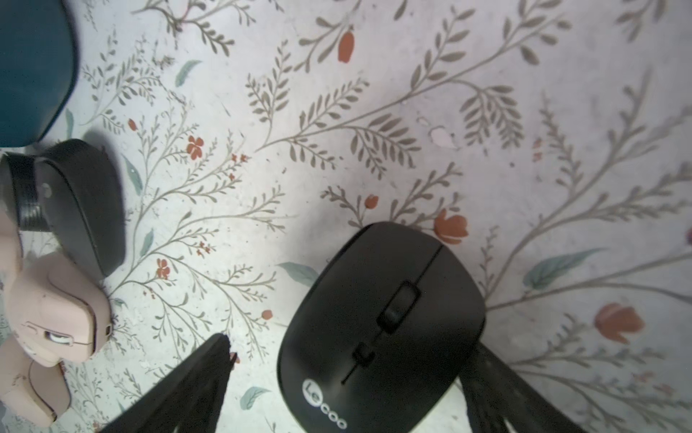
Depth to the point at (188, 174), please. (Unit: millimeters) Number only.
152
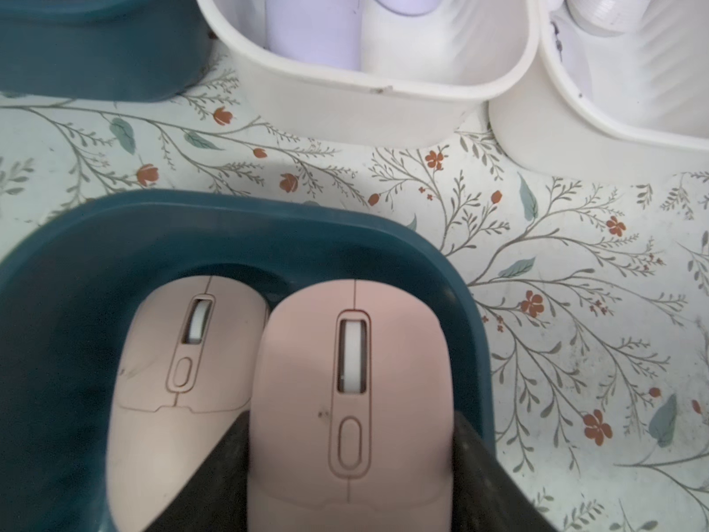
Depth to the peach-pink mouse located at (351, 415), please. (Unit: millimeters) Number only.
81
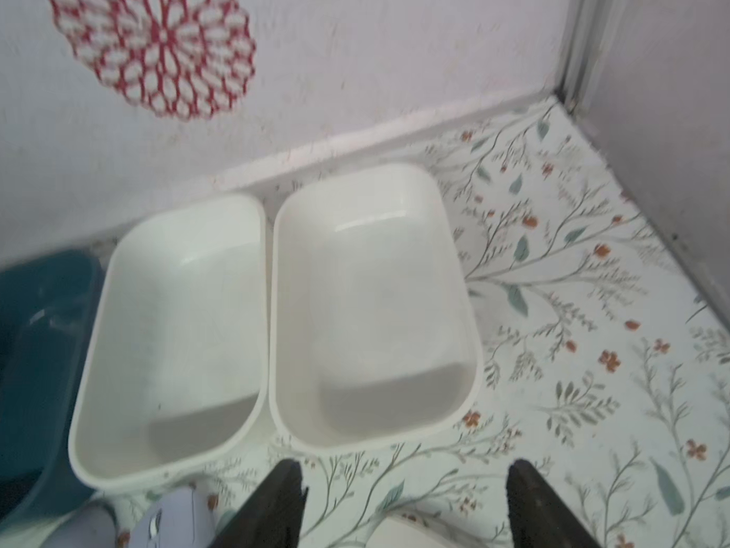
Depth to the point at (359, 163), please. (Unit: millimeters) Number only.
495
